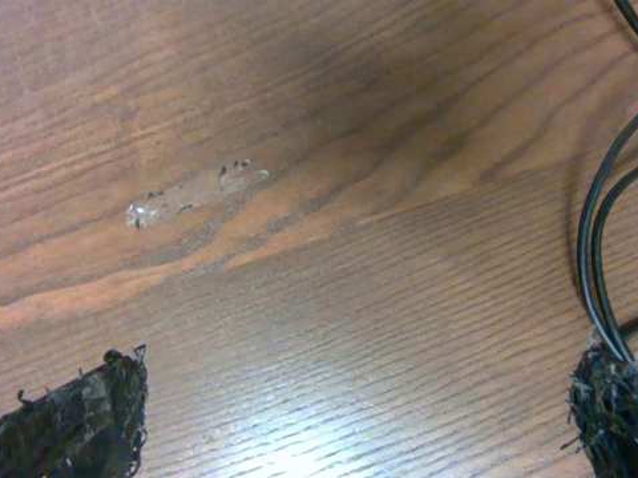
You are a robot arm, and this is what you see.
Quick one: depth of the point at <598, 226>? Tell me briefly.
8.2 in.
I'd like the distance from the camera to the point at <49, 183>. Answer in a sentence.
The camera is 9.9 in from the point at <49, 183>.
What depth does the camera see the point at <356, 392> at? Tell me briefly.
Estimated at 8.7 in.
